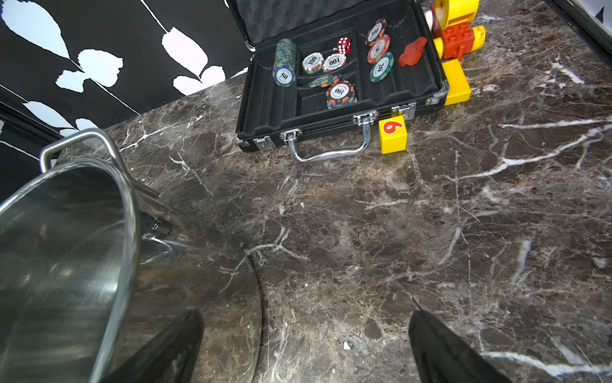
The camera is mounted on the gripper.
Which one is more distant from the lens: the surface at x=374, y=338 or the surface at x=404, y=115? The surface at x=404, y=115.
How far are the surface at x=551, y=44 and the surface at x=200, y=353 from each other (meters)? Approximately 0.492m.
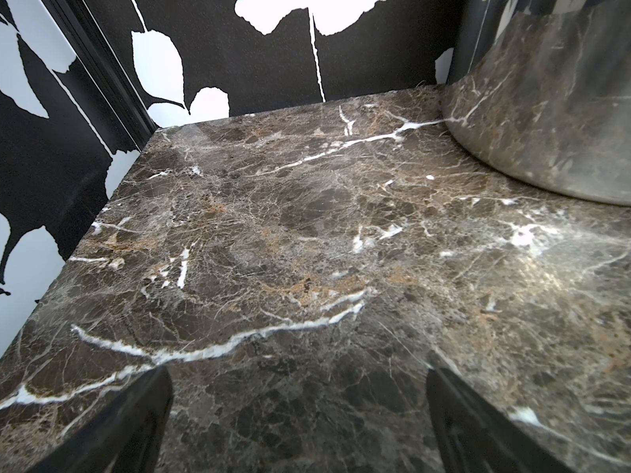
Which one is more distant from the lens: the surface at x=402, y=71 or the surface at x=356, y=124? The surface at x=402, y=71.
How far are the surface at x=402, y=71 and the surface at x=182, y=223 from each other (meters)? Approximately 0.343m.
